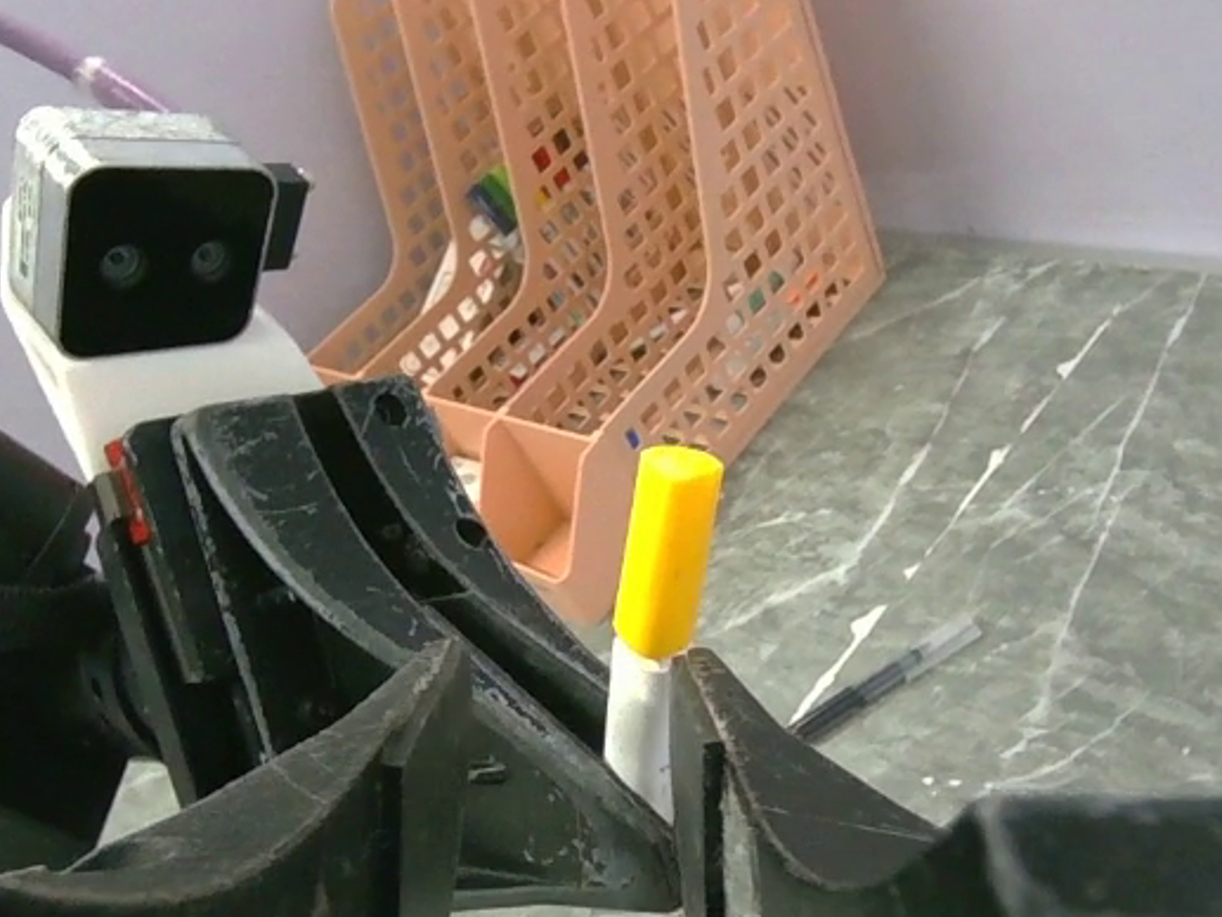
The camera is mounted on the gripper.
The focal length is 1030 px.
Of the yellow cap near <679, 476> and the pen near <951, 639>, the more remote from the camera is the pen.
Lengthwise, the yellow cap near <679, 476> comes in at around 3.2 centimetres.
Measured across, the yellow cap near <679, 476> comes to 1.2 centimetres.
